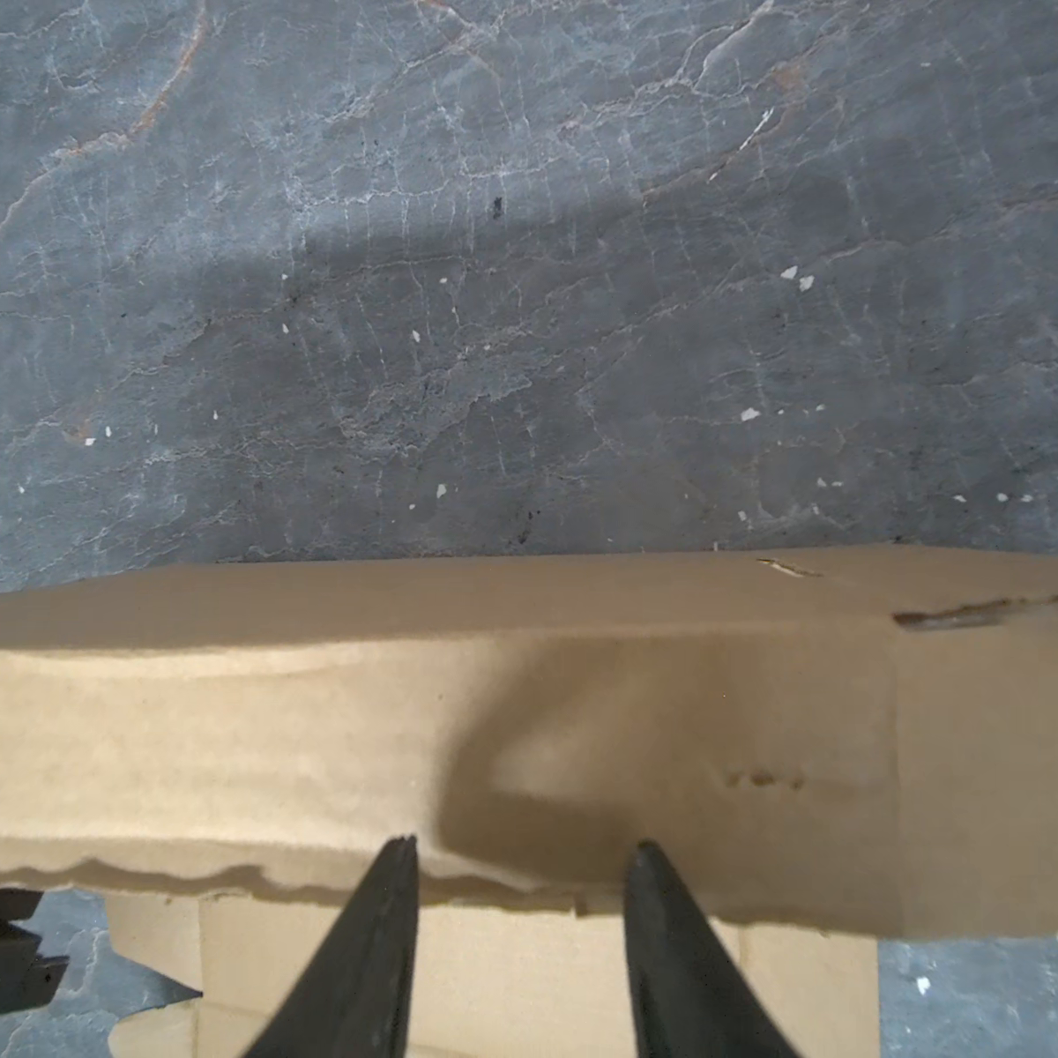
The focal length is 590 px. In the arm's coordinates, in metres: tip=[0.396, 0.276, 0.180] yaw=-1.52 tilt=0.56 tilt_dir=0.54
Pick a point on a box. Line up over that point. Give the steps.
Box: at (525, 743)
Spot straight below the gripper: (522, 852)
Offset right in the image ≈ 0.001 m
Offset up in the image ≈ 0.017 m
Image right, in the arm's axes = (cos(yaw), sin(yaw)) = (cos(-1.52), sin(-1.52)) = (0.051, -0.999)
Image up, in the arm's axes = (-sin(yaw), cos(yaw)) = (0.999, 0.051)
Move = offset right × image right + offset up × image up = 0.001 × (0.051, -0.999) + 0.017 × (0.999, 0.051) = (0.017, 0.000) m
Goal = tip + move = (0.396, 0.276) + (0.017, 0.000) = (0.413, 0.276) m
Length of the move = √(0.017² + 0.000²) = 0.017 m
Lined up already (within 0.02 m)? 0.017 < 0.02, so yes
